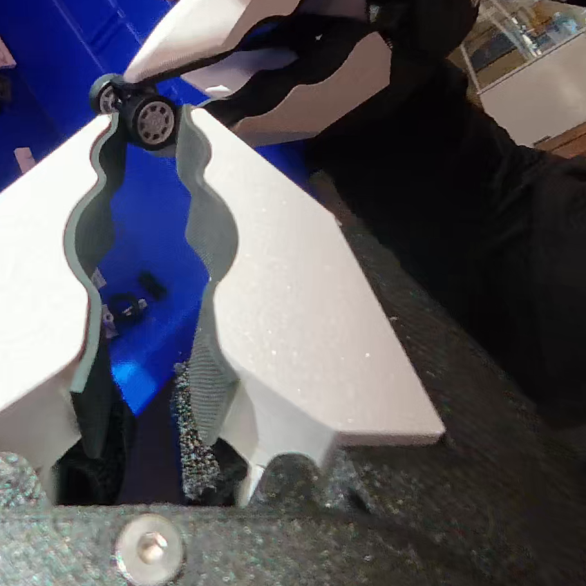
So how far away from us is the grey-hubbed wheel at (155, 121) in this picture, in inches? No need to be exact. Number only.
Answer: 5
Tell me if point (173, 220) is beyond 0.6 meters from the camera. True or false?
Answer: False.
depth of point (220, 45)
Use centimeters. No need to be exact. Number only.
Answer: 14
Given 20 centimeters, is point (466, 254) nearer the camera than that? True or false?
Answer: False.
